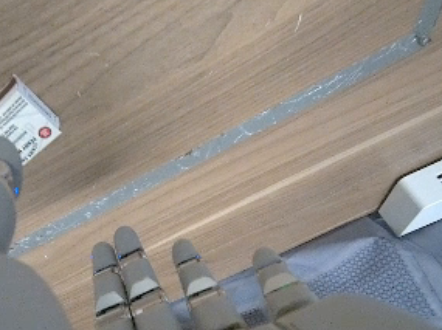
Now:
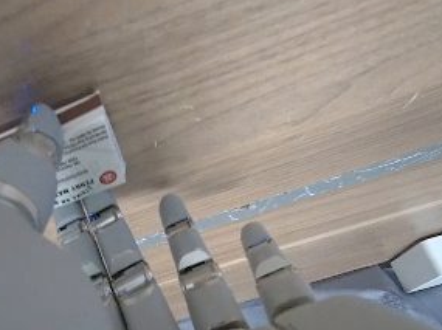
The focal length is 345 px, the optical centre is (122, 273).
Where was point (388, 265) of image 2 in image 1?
[376, 214]
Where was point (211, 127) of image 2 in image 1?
[122, 71]
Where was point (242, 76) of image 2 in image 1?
[129, 19]
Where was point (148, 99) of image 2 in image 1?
[57, 51]
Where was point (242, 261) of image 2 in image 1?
[214, 218]
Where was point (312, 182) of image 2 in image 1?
[243, 119]
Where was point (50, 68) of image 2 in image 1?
out of view
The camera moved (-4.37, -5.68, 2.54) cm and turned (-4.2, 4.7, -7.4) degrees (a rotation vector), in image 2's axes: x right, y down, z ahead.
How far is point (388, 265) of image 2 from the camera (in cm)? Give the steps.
Same point in image 1: (376, 214)
Lens distortion: small, but non-square pixels can throw off triangulation
Depth by eye ≈ 47.0 cm
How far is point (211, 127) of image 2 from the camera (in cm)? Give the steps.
Same point in image 1: (122, 71)
Lens distortion: small, but non-square pixels can throw off triangulation
Depth by eye ≈ 16.4 cm
